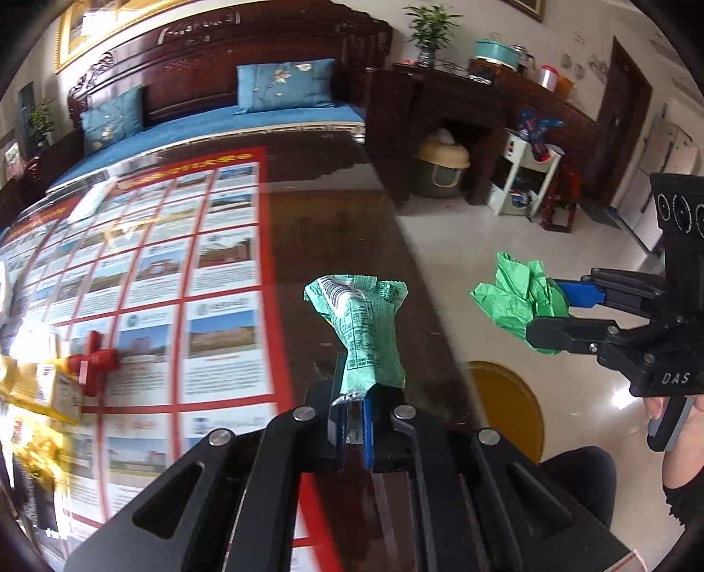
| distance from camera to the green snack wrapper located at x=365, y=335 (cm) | 10.0 |
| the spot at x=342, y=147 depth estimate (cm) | 49.0 |
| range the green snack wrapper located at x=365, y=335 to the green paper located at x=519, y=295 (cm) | 9.2 |
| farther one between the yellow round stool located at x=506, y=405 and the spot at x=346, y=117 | spot at x=346, y=117 |
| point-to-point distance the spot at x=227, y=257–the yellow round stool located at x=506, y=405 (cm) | 60.1 |
